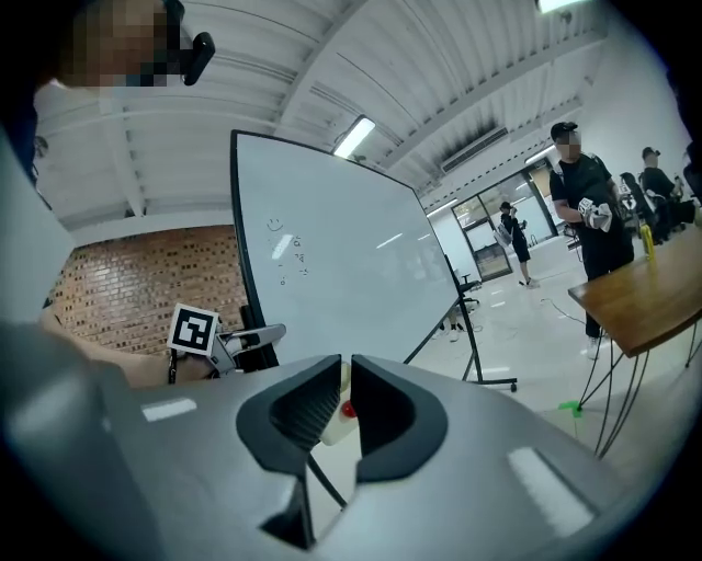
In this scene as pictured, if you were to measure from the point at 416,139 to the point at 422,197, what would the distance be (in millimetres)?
1736

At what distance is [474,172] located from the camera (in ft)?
9.545

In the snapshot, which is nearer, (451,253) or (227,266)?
(227,266)

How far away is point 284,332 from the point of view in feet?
0.942

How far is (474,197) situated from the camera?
348.7 centimetres

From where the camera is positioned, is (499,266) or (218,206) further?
(499,266)

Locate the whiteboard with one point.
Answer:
[340,252]

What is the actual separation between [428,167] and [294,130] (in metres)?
2.351

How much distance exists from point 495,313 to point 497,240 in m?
1.249

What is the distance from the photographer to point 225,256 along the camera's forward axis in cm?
155.6

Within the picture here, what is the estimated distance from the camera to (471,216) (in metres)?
3.654

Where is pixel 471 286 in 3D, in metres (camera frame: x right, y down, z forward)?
(2.463, 0.223, 2.963)

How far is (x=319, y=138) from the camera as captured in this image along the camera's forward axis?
1.372 m

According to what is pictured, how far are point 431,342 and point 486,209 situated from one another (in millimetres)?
3715

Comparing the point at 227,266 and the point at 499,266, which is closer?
the point at 227,266

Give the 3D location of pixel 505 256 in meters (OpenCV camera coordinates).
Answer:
(3.937, -0.477, 3.323)

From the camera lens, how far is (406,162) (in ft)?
7.312

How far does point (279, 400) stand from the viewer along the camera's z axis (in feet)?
0.189
